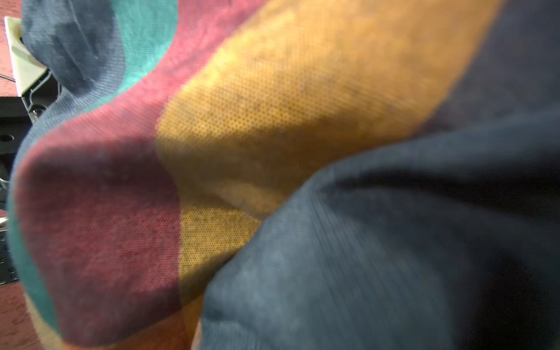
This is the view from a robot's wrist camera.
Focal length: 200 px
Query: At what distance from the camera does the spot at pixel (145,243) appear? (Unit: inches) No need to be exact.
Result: Approximately 3in.
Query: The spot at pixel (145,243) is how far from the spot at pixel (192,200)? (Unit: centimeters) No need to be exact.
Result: Approximately 2cm.
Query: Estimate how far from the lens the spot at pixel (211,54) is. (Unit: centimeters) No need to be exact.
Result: Approximately 6cm.
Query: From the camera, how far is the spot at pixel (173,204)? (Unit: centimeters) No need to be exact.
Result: Approximately 7cm.
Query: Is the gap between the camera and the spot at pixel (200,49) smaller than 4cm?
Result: No.
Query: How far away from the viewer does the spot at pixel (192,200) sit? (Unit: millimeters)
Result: Approximately 72mm.
